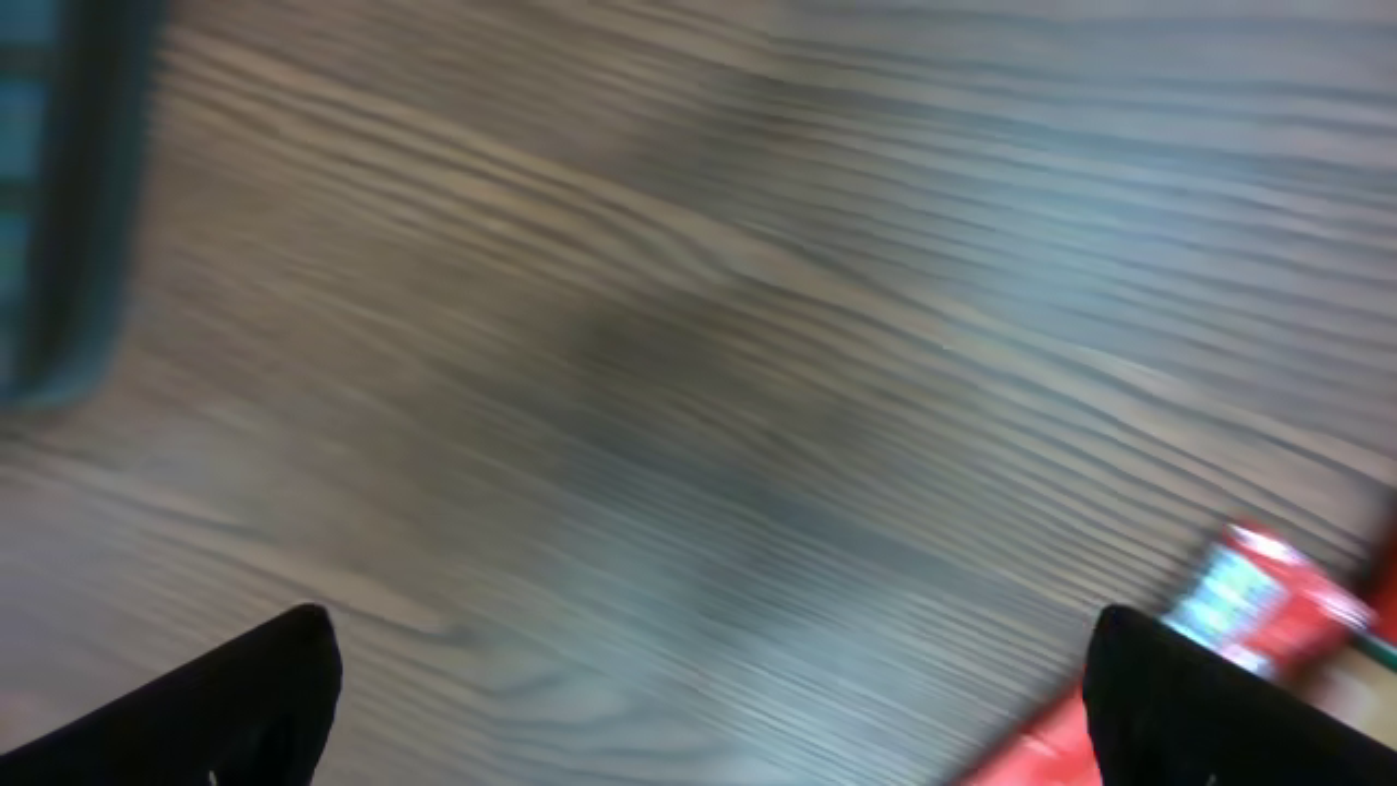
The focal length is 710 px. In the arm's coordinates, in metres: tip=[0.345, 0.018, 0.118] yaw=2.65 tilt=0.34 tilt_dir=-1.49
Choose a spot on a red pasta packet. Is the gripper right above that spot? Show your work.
Red pasta packet: at (1262, 610)
Where the gripper would land: (772, 436)
Error right in the image ≈ 0.141 m
Error up in the image ≈ -0.043 m
Image right, in the arm's axes = (cos(yaw), sin(yaw)) = (cos(2.65), sin(2.65)) = (-0.882, 0.472)
Image up, in the arm's axes = (-sin(yaw), cos(yaw)) = (-0.472, -0.882)
Move = error right * image right + error up * image up = 0.141 * (-0.882, 0.472) + (-0.043) * (-0.472, -0.882) = (-0.104, 0.104) m
New position = tip + move = (0.345, 0.018) + (-0.104, 0.104) = (0.241, 0.122) m
Length of the move = sqrt((-0.104)^2 + 0.104^2) = 0.147 m
Lined up (within 0.02 m)? 0.147 >= 0.02, so no
